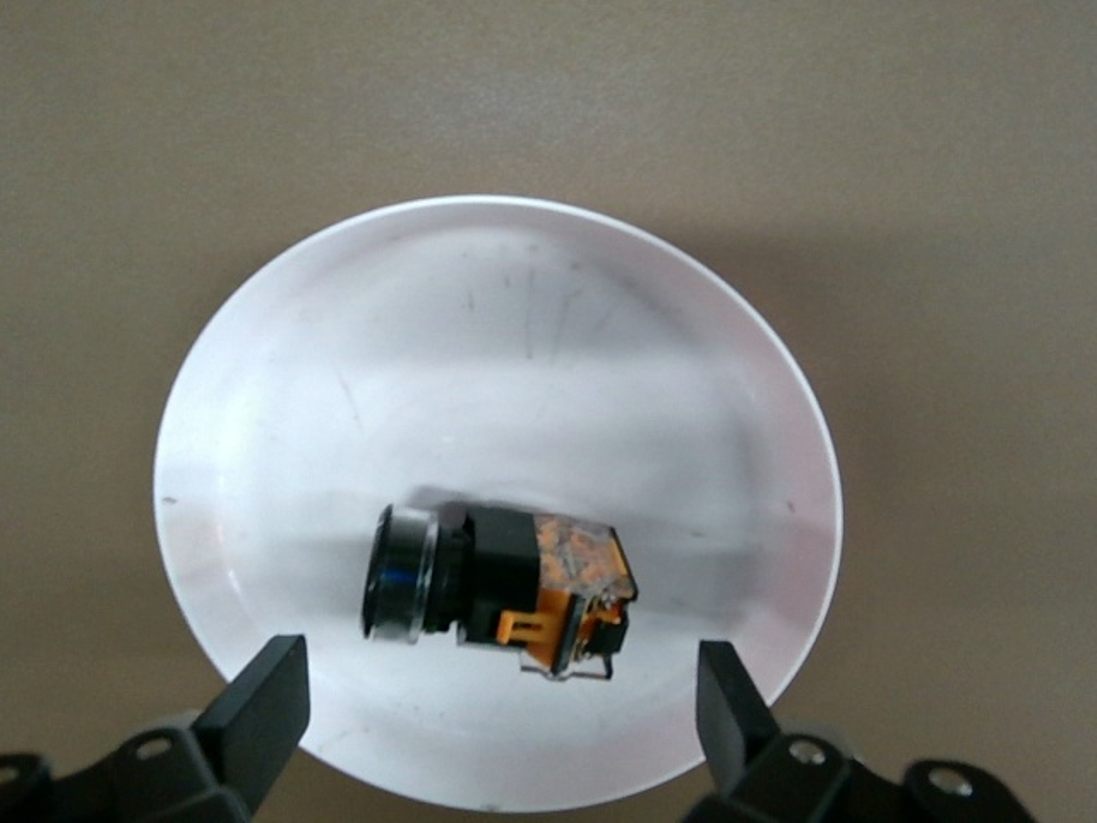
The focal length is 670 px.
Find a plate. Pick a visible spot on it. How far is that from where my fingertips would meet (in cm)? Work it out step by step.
Where the fingertips would meet: pixel (509, 656), depth ≈ 16.4 cm
Plate: pixel (489, 350), depth ≈ 17.9 cm
Forward = object depth - fingertip depth = 17.9 - 16.4 = 1.5 cm
Right of the fingertips ≈ -0.6 cm
Down from the fingertips ≈ -7.7 cm
Distance = √(forward² + right² + down²) = √(1.5² + (-0.6)² + (-7.7)²) = 7.9 cm
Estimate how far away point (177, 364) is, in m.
0.19
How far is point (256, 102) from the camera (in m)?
0.16
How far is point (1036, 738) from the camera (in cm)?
21.4
